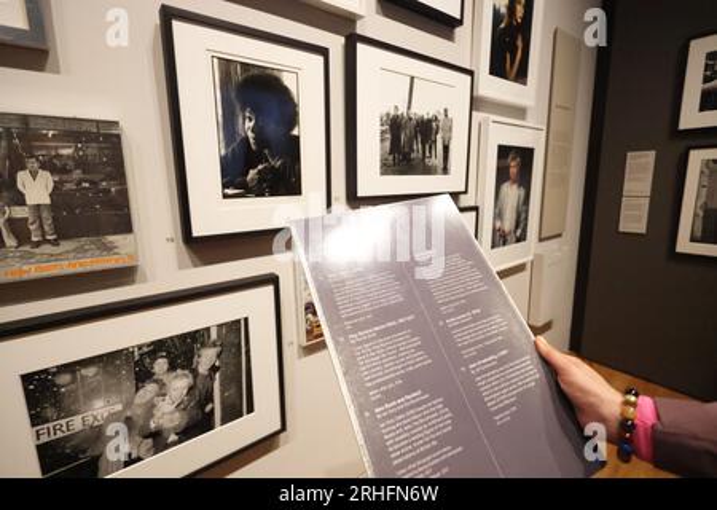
[request] What depth does the camera see the photograph of man in white coat at (510,204) at?
[reply] 101.4 cm
[request] What is the depth value of the laminated information sheet at (432,349)?
[reply] 40.0 cm
[request] Tell me the distance between the photograph of group of men at (137,400) and the laminated information sheet at (432,349).
[reply] 38.9 cm
[request] Is it more than 19 cm from the camera to the beaded bracelet at (628,424)? True or false?
[reply] true
[request] Next: the photograph of group of men at (137,400) or the surface at (297,426), which is closer to the camera?
[reply] the photograph of group of men at (137,400)
[request] Checking: how far is the surface at (180,222) from my camera right now?
[reply] 51.9 cm
